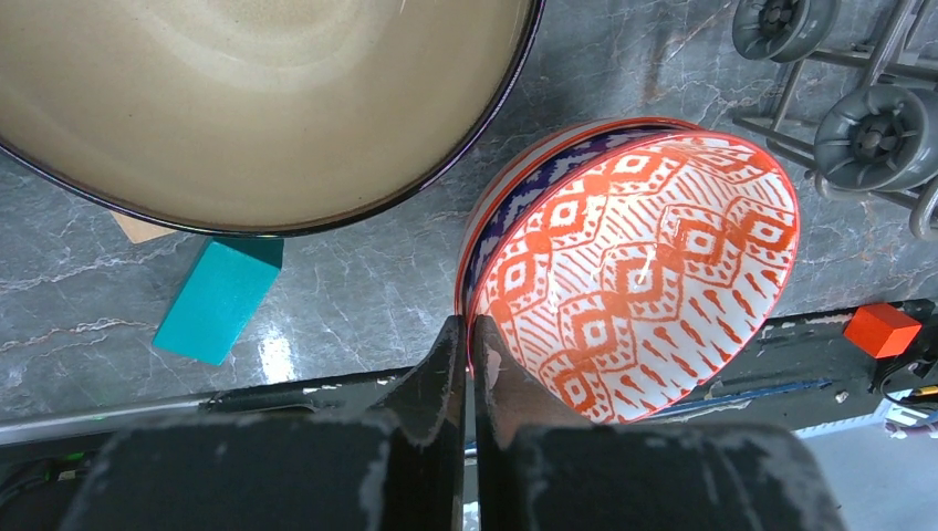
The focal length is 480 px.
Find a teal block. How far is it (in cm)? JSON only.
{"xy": [236, 268], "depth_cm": 16.6}
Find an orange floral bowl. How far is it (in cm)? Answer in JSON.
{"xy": [636, 270], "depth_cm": 19.1}
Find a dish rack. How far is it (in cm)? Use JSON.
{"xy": [867, 159], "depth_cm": 13.9}
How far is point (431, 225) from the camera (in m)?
0.205
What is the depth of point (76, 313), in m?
0.183
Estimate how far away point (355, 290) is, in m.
0.211
